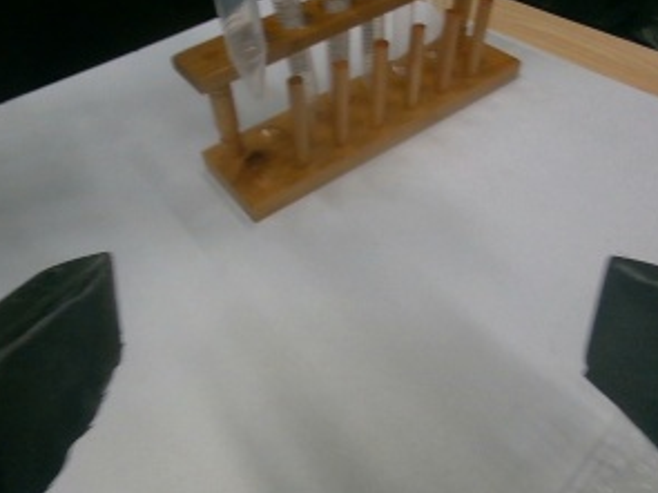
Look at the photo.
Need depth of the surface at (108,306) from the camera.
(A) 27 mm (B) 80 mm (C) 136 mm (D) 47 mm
B
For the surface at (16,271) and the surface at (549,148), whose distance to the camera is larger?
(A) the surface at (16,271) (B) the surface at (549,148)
B
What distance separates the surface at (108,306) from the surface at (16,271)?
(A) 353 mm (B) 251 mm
B
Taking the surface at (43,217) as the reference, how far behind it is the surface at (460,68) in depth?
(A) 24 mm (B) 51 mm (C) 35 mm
B
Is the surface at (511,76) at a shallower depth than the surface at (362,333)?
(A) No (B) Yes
A
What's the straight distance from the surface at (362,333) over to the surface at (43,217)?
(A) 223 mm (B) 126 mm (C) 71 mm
A
